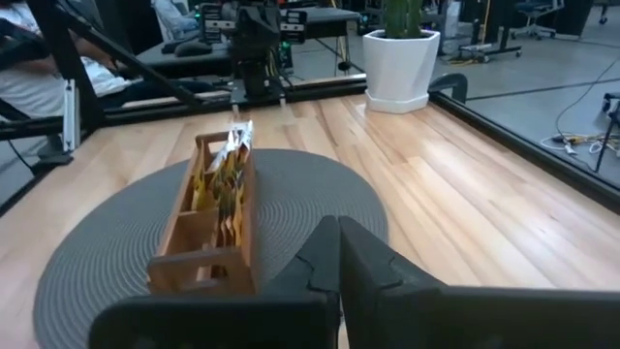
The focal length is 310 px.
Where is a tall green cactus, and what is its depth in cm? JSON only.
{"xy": [394, 19], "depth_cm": 57.3}
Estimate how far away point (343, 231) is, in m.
0.091
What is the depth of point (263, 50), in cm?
66.1
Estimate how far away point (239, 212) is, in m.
0.284
